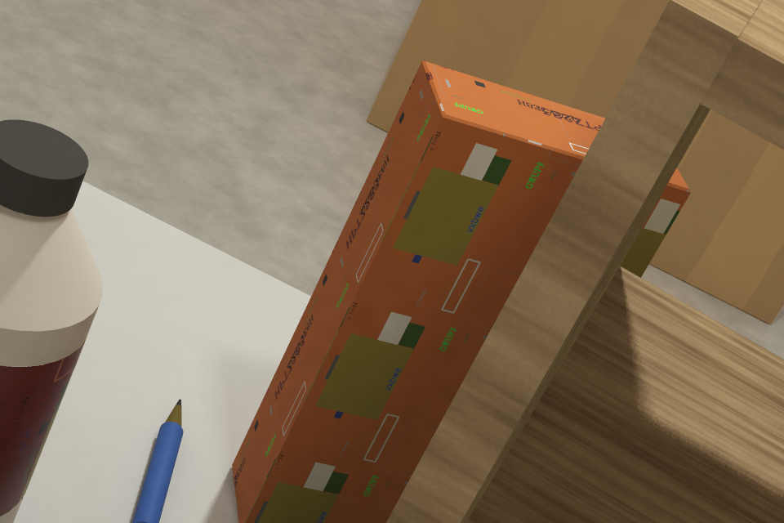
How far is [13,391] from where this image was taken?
481 millimetres

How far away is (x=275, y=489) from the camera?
1.869 feet

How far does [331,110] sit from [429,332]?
7.013 feet

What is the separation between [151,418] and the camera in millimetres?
613

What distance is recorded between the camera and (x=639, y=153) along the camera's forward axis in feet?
0.826

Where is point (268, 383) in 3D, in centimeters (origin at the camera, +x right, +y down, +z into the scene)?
(-5.0, 4.9, 66.2)

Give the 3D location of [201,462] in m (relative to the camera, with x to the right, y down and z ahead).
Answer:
(-0.070, 0.073, 0.604)

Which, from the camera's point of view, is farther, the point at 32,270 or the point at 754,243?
the point at 754,243

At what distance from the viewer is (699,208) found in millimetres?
2607

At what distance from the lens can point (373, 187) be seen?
21.21 inches

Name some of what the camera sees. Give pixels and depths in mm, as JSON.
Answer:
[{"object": "box", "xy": [415, 295], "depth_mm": 532}]

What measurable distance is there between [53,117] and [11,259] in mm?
1859

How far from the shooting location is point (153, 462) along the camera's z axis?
58.1 cm

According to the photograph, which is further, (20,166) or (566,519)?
(20,166)

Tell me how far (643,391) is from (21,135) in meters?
0.191

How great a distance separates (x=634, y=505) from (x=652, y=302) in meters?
0.108

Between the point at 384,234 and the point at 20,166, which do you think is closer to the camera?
the point at 20,166

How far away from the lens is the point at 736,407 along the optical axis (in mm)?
464
